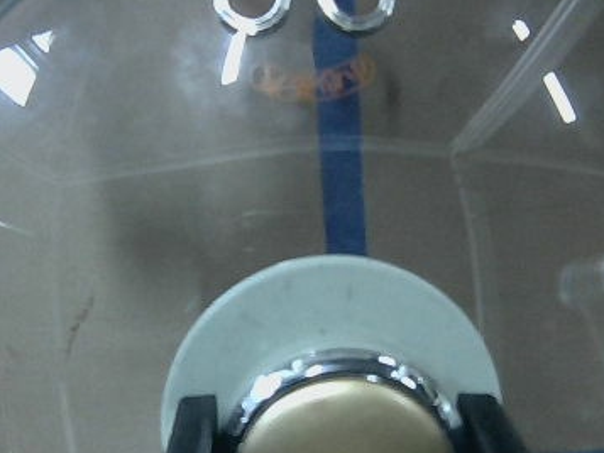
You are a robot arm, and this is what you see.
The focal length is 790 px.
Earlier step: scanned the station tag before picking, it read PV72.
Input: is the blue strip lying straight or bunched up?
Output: The blue strip is lying straight.
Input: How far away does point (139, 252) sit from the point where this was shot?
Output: It's about 195 millimetres away.
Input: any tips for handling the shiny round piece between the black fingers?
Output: Grip it evenly on both sides and move slowly so the smooth metal doesn't slip.
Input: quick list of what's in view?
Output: pale round disc, chrome-rimmed round piece, blue strip, two shiny rings, clear plastic, black fingertips
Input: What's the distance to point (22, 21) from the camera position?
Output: That's 180 millimetres.
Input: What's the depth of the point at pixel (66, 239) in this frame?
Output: Its depth is about 195 millimetres.
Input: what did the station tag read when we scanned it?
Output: The station tag read PV72.
